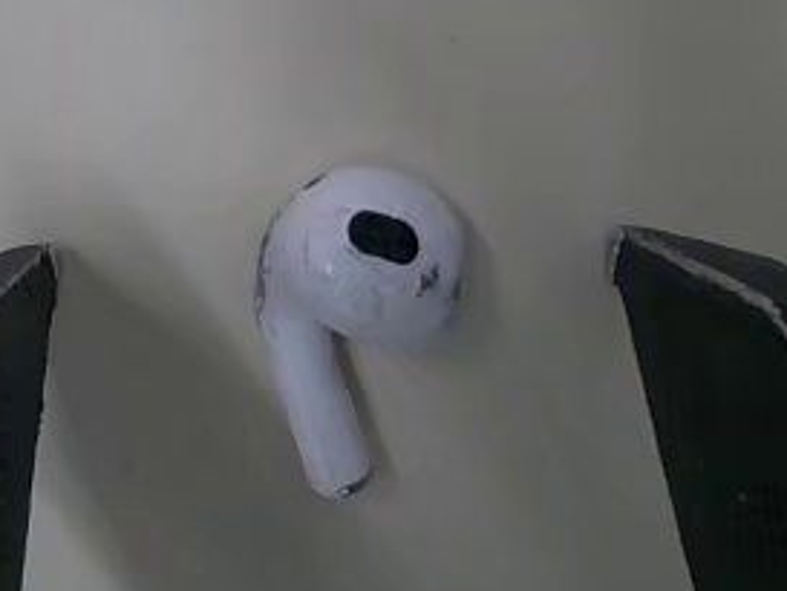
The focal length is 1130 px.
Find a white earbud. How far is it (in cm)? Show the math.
Position in the image: (350, 286)
Edges: (285, 413), (410, 176)
Span in the image = √((410 - 285)² + (413 - 176)²) = 268 px
Actual span ≈ 2.4 cm
Distance = focal length · actual span / span in the image = 1130 · 2.4 / 268 = 10.1 cm
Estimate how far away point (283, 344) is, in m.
0.102
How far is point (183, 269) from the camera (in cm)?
10.4
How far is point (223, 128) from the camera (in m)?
0.102
